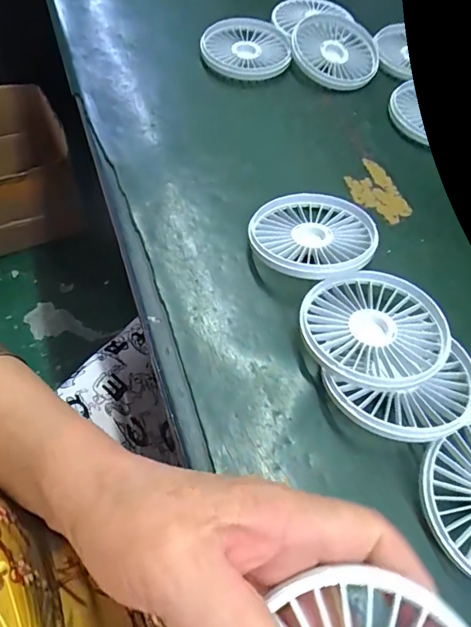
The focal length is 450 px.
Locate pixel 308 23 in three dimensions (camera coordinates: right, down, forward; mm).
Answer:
(74, -298, 458)

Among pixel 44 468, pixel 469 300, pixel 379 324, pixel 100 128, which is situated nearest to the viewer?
pixel 44 468

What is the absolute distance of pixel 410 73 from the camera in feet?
1.475

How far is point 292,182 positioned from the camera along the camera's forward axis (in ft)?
1.223

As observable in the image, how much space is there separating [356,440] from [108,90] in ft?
1.204

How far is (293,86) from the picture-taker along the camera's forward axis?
1.462 feet

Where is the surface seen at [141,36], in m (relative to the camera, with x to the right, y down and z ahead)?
(-0.098, -0.289, 0.467)

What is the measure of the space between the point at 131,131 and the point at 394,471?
340 millimetres

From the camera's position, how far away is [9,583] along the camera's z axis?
0.173m

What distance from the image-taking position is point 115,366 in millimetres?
463

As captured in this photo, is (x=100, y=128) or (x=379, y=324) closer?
(x=379, y=324)

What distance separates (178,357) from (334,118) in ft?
0.936

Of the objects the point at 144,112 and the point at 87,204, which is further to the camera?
the point at 87,204

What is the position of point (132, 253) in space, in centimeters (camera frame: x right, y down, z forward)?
(-7.4, -4.3, 32.3)

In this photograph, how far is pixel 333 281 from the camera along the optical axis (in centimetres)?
29.9

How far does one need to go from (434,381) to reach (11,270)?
1.070m

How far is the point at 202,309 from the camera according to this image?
0.301 metres

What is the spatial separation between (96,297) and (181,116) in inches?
31.29

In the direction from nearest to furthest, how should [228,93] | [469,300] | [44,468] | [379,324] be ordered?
1. [44,468]
2. [379,324]
3. [469,300]
4. [228,93]

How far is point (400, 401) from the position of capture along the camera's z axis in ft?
0.850

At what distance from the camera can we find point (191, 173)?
14.26 inches

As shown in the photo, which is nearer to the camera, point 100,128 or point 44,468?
point 44,468

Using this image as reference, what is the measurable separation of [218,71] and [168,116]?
82 millimetres
